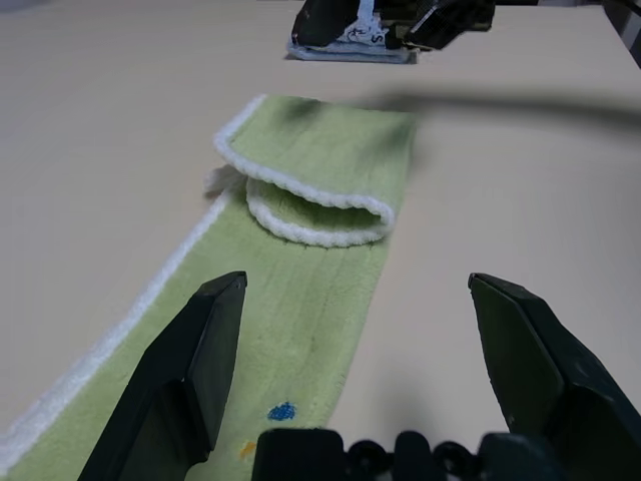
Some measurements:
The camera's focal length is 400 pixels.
How much distance separates the camera from the surface at <319, 283>? [inches] Round it. Return JSON.
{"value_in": 9}
Of the surface at <186, 308> and the surface at <501, 451>, which one is farther from the camera? Return JSON.
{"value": "surface at <186, 308>"}
Who is nearer to the camera, the surface at <52, 32> or the surface at <24, 323>? Return JSON.
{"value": "surface at <24, 323>"}
How far away from the viewer does the surface at <208, 233> sit? [inches] Round it. Return JSON.
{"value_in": 10}
Please report the distance between the lens and the surface at <268, 25>. [inches] Round it. Return JSON.
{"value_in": 26}
